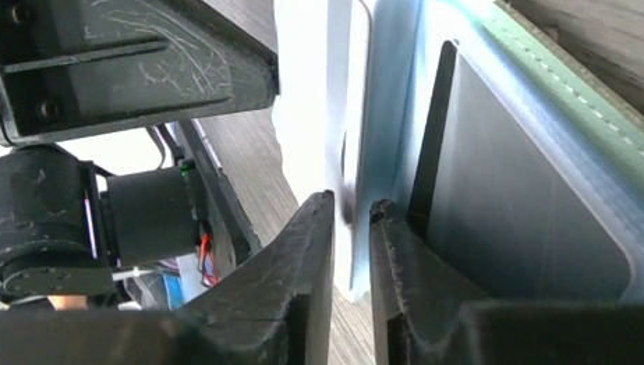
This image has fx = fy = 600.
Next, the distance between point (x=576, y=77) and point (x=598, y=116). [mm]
Roughly 7mm in a straight line.
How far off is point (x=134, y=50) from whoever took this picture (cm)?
Its depth is about 18.1cm.
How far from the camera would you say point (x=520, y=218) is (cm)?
Roughly 10.1cm.
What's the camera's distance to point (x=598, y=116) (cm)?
Around 8.2cm.
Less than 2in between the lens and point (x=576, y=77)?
no
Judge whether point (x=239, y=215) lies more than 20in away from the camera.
no
